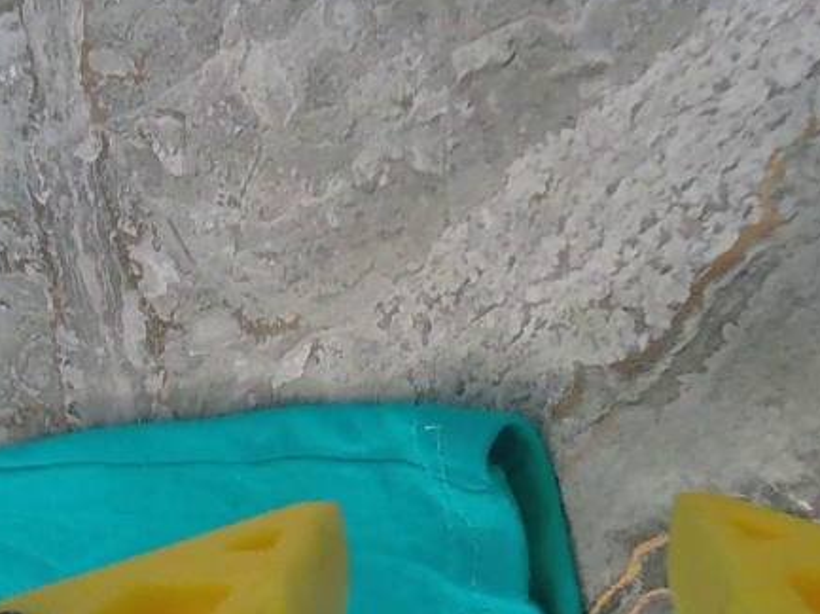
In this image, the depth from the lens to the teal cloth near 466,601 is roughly 12.9 cm.
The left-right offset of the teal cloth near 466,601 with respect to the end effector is 0.7 cm left.
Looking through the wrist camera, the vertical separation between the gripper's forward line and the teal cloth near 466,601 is 3.9 cm down.
